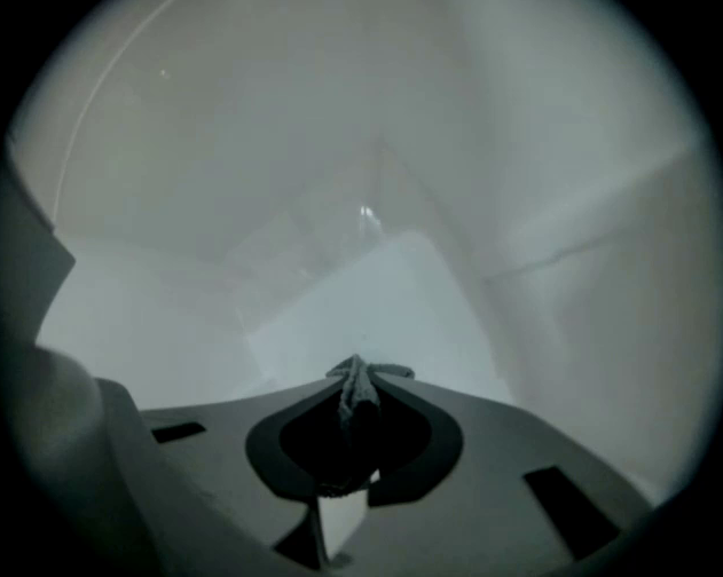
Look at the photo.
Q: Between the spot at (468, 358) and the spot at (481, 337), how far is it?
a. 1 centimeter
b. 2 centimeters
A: b
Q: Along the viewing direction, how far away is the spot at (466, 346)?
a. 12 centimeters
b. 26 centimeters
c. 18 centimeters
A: a
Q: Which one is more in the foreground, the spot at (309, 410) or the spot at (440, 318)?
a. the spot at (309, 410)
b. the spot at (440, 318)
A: a
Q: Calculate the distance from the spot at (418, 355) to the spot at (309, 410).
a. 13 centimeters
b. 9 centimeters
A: b
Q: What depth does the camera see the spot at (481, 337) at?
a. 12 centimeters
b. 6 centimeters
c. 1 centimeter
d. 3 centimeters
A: a
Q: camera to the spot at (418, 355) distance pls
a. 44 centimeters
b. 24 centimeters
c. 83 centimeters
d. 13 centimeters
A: d
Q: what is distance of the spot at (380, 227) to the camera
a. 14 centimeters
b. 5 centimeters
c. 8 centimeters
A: a
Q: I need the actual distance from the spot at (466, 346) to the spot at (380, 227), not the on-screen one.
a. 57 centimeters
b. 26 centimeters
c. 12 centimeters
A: c
